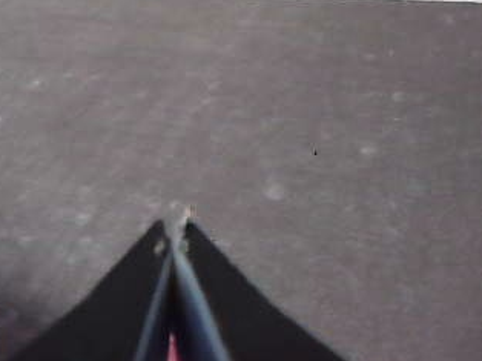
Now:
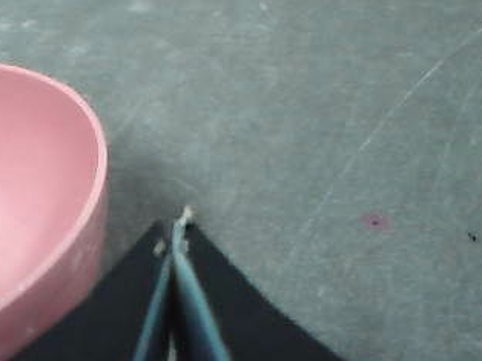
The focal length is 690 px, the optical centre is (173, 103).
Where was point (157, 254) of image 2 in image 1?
on the gripper
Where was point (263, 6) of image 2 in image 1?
[392, 204]
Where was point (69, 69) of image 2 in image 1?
hidden
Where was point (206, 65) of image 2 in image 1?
[343, 277]
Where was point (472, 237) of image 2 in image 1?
out of view
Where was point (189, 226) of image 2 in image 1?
on the gripper
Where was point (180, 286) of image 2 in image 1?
on the gripper
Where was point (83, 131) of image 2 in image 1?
out of view
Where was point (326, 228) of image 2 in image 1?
out of view
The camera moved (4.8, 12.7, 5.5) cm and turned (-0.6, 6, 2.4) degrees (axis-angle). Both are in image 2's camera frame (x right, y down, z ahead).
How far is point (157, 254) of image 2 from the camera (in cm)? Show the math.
Match in image 1: it moves with the camera, so can't triangulate
Depth by eye ≈ 11.2 cm
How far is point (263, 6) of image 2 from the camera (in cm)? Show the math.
Match in image 1: (392, 204)
Lens distortion: small
Without the rotation = (392, 204) rotated by (0.6, -6, -2.4) degrees = (318, 186)
Shift in y = 186 - 6 = 180 px
Pixels from centre = 186 - 103 = 83 px
Depth = (focal length * move down - pixels from centre * move ahead) / shift = (690 * 12.7 - 83 * 5.5) / 180 = (8763 - 456.5) / 180 = 8306.5 / 180 = 46.1 cm
